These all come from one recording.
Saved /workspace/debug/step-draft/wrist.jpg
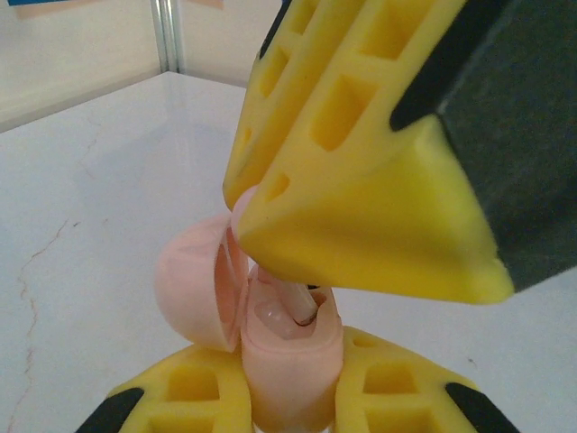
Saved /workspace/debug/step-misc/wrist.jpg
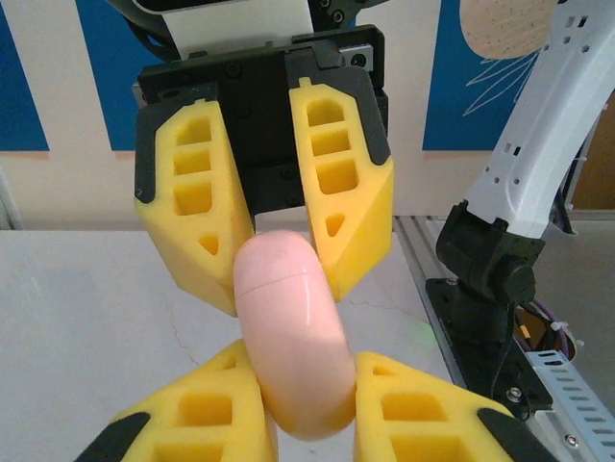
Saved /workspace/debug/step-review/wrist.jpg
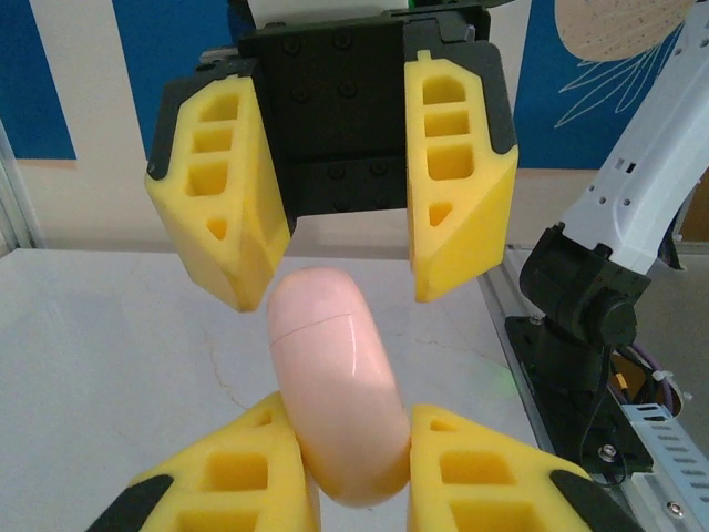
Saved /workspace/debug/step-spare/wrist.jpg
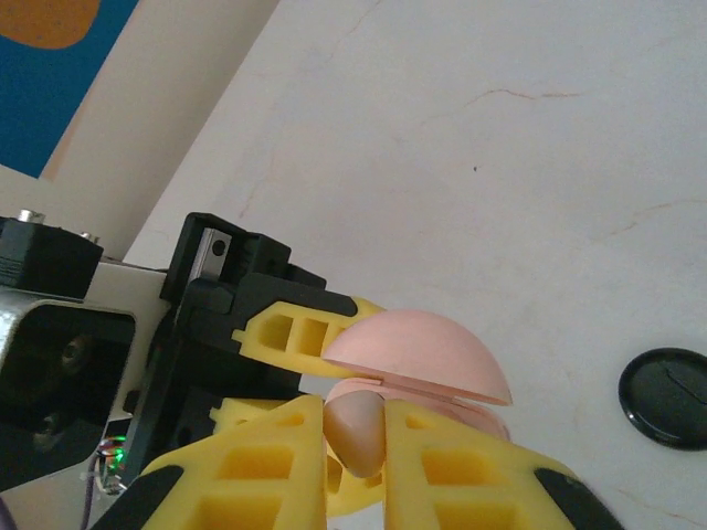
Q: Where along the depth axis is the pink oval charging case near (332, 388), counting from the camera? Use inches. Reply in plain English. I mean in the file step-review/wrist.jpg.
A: Relative to the camera, the pink oval charging case near (332, 388) sits at a depth of 2.7 inches.
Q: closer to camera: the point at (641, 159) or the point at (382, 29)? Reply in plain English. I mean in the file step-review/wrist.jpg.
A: Of the two, the point at (641, 159) and the point at (382, 29), the one nearest the camera is the point at (382, 29).
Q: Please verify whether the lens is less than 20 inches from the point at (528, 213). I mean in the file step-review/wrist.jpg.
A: No
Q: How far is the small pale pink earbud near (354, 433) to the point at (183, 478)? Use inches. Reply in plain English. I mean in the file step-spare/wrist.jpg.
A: The estimated distance from the point at (183, 478) to the small pale pink earbud near (354, 433) is 1.3 inches.
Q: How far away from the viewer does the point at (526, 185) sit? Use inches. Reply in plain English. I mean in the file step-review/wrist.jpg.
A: Looking through the camera, the point at (526, 185) is about 25.7 inches away.
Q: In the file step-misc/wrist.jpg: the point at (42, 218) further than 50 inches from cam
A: No
